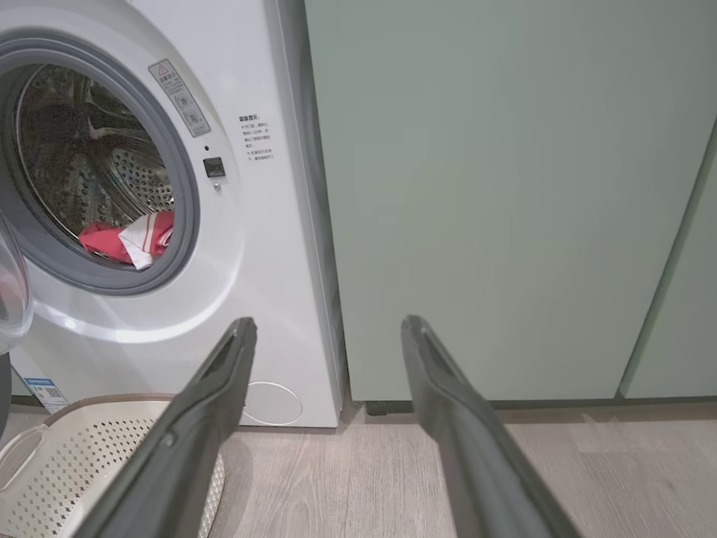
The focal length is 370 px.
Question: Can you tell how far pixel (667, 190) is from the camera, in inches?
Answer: 17.7 inches

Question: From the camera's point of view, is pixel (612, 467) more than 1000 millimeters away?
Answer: no

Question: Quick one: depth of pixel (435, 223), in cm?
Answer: 47.4 centimeters

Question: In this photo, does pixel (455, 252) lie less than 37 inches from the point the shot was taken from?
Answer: yes

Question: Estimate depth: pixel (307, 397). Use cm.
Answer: 61.3 centimeters

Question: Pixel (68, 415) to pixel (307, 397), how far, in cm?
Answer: 41.0 centimeters

